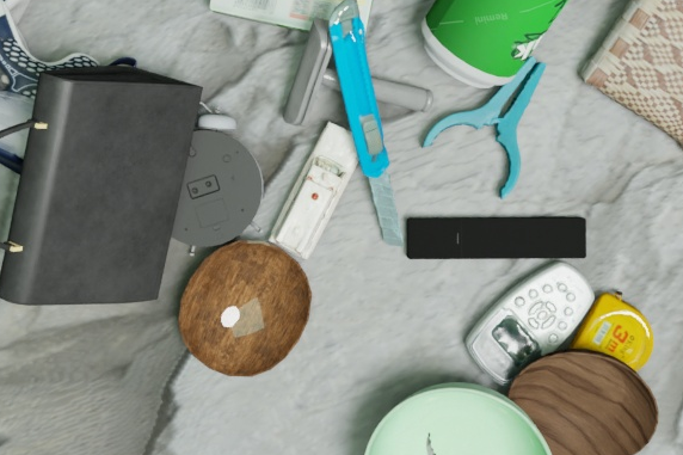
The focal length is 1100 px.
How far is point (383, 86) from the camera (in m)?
0.879
